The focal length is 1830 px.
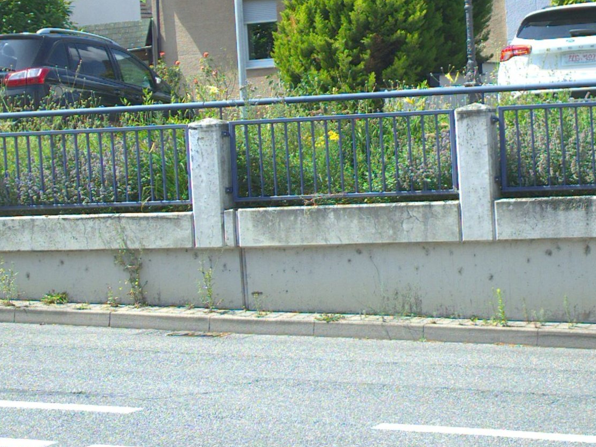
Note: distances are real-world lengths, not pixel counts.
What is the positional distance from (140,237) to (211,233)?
73cm

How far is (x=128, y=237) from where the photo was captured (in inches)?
678

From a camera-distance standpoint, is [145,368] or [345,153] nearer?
[145,368]

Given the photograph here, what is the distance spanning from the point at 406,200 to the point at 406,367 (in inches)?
121

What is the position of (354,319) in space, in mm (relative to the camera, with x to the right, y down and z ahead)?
(502, 844, 16243)

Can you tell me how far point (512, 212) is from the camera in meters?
16.0

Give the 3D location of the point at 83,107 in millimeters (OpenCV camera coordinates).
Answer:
(-2110, -1129, 17926)

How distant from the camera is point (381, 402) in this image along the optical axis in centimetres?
1156

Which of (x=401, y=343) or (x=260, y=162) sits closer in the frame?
(x=401, y=343)

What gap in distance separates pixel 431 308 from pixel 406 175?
1.24 metres

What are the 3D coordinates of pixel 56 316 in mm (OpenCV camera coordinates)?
(-2266, 870, 17154)

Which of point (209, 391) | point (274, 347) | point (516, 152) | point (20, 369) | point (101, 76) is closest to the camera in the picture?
point (209, 391)

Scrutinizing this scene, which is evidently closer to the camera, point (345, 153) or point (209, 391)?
point (209, 391)

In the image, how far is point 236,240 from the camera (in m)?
16.9

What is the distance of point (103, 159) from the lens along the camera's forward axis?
17.7 metres

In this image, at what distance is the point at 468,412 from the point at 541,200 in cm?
494

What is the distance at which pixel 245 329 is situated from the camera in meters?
16.5

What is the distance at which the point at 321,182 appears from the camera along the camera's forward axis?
16.9 m

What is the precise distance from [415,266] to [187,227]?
222 cm

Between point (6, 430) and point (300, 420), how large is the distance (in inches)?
70.2

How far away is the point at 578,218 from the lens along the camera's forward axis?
15.8m

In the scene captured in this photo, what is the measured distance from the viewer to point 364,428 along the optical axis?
10426 mm

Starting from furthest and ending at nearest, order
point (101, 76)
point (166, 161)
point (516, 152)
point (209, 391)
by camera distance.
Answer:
point (101, 76)
point (166, 161)
point (516, 152)
point (209, 391)
